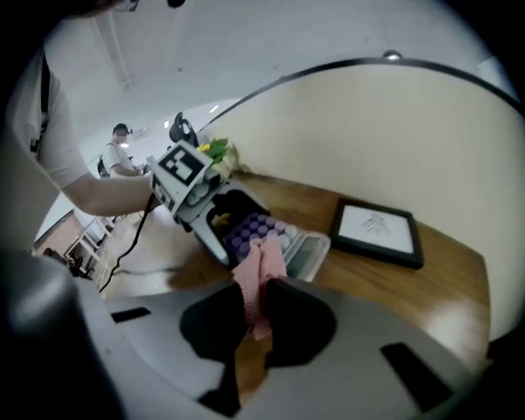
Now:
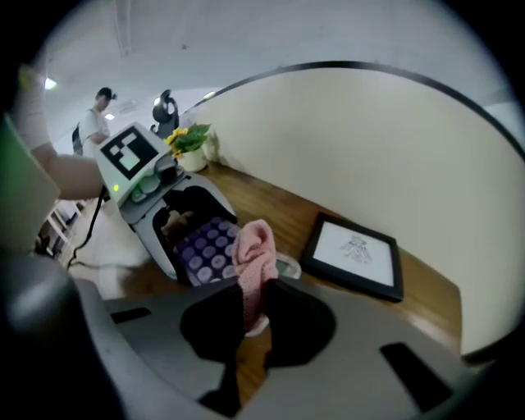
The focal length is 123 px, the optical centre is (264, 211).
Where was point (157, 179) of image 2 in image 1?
[207, 185]
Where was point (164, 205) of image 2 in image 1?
[213, 206]
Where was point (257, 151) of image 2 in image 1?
[275, 154]
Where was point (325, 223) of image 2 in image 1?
[346, 206]
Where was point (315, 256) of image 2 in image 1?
[340, 233]
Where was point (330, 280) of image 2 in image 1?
[356, 251]
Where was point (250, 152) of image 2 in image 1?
[270, 157]
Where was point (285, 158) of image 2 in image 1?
[302, 157]
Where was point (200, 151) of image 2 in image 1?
[223, 162]
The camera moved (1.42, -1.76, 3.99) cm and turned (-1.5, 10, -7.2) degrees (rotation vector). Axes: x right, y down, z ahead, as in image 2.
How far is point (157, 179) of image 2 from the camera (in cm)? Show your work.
Same point in image 1: (207, 185)
Lens distortion: too large to triangulate
Depth ≈ 12.3 cm
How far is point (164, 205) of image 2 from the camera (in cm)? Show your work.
Same point in image 1: (213, 206)
Lens distortion: too large to triangulate
Depth ≈ 13.5 cm
